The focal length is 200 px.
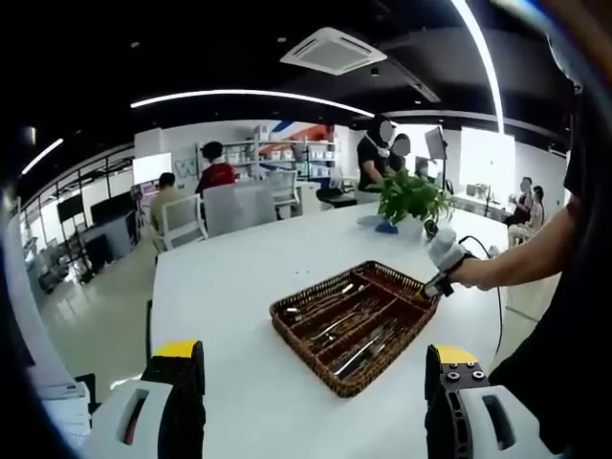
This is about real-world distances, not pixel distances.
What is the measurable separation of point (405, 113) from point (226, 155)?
14.912 ft

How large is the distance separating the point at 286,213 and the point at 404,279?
9.270 feet

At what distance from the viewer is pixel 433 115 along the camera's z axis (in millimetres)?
3726

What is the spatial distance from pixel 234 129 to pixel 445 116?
5.152 metres

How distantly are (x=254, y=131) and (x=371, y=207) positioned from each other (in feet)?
12.853

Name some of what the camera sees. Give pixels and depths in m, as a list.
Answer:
- white table (240,277): 0.606 m
- potted plant (413,196): 0.787 m
- brown wicker basket (310,337): 0.387 m

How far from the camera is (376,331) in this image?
15.56 inches

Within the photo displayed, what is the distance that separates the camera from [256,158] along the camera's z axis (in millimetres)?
4043

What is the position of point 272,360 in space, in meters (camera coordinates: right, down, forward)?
(-0.085, 0.216, 0.329)

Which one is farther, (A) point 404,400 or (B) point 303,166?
(B) point 303,166

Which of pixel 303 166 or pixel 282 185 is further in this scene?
pixel 303 166

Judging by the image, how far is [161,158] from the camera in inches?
85.65

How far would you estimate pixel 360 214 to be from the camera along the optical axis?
129.5cm

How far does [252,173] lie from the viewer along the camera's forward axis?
4124mm

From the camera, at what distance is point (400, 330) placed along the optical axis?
15.35 inches

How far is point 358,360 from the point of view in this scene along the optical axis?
0.332 metres

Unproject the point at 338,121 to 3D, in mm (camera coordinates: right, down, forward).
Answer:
(607, -3437, 4813)

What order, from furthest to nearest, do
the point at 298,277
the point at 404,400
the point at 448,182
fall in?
the point at 448,182 → the point at 298,277 → the point at 404,400
